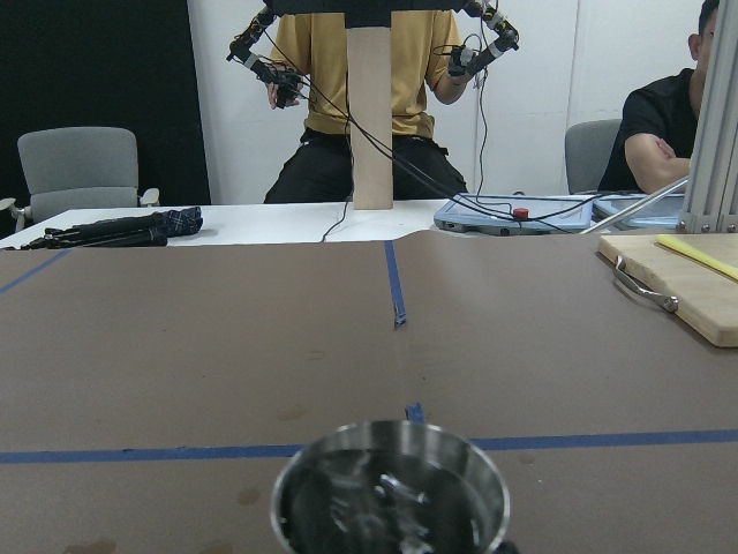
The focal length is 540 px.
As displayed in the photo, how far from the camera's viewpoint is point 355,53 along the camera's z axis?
45.41 inches

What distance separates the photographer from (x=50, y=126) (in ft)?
7.271

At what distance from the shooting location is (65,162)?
7.101 feet

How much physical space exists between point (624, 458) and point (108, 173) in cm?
233.8

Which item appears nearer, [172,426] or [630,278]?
[172,426]

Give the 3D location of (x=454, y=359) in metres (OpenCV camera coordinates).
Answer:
(0.062, 0.058, 0.391)

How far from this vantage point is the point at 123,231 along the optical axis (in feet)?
3.192

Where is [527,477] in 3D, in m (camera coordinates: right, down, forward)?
(0.081, 0.102, 0.276)

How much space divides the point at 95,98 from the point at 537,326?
229.8 centimetres

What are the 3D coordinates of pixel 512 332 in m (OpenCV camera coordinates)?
(0.114, 0.042, 0.428)

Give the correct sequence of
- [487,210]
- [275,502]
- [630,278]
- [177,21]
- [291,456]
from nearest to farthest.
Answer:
[275,502], [291,456], [630,278], [487,210], [177,21]

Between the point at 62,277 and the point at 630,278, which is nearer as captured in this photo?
the point at 630,278

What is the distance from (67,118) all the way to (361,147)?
1625 mm

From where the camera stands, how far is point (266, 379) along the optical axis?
14.73 inches

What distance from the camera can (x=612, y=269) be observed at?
0.555 meters

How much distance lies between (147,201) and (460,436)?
2.074 meters

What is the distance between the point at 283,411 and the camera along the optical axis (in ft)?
1.105

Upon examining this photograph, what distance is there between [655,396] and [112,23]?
2.397 metres

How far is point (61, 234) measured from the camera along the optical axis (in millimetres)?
922

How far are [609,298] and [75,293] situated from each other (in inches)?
20.20

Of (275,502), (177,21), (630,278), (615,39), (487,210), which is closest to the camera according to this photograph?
(275,502)

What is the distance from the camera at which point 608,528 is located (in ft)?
0.800
